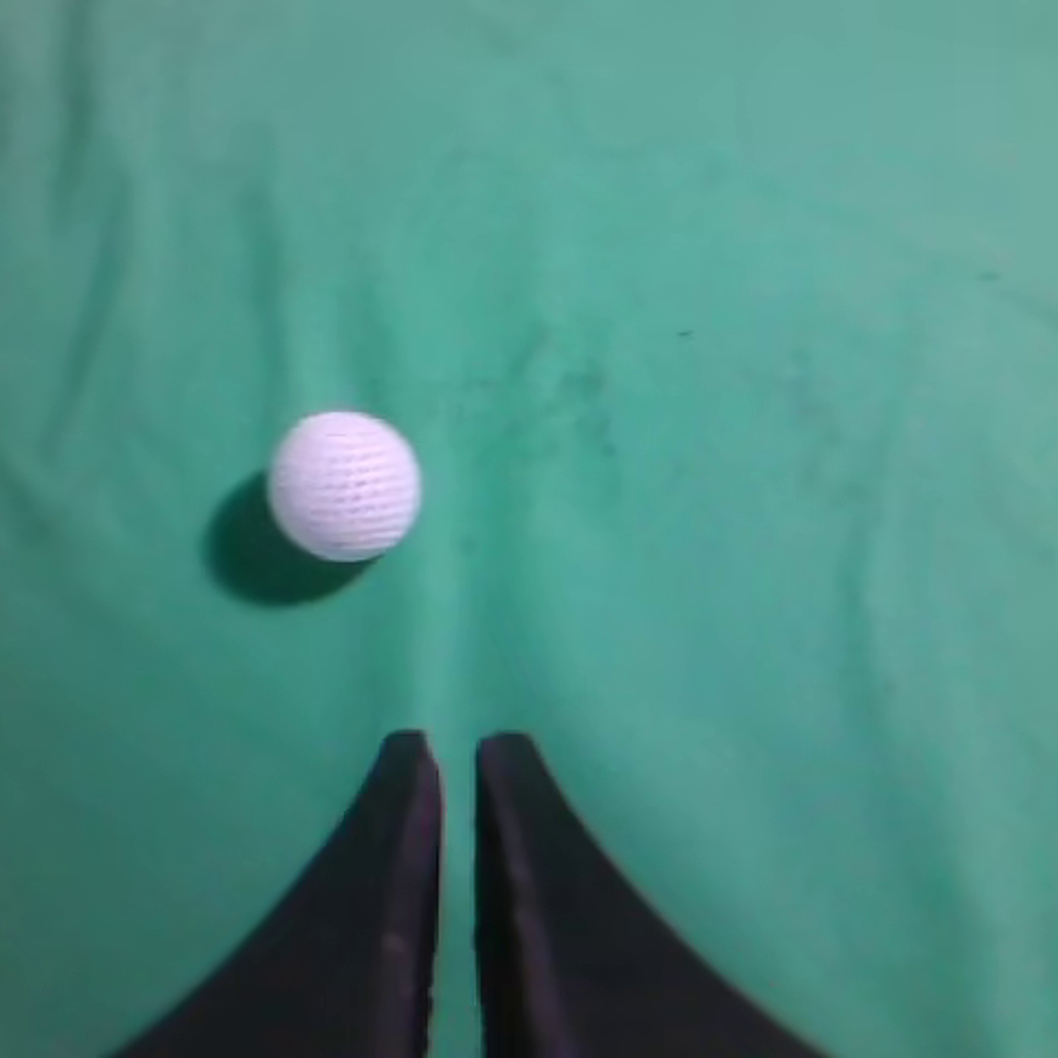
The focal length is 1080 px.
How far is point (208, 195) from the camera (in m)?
0.345
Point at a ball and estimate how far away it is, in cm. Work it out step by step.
Position in the image: (347, 479)
Edge pixels: (267, 487), (419, 487)
Apparent size = 419 - 267 = 152 px
True size: about 3.9 cm
Depth = focal length * true size / apparent size = 1080 * 3.9 / 152 = 27.7 cm
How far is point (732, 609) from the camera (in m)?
0.297
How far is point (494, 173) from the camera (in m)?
0.346
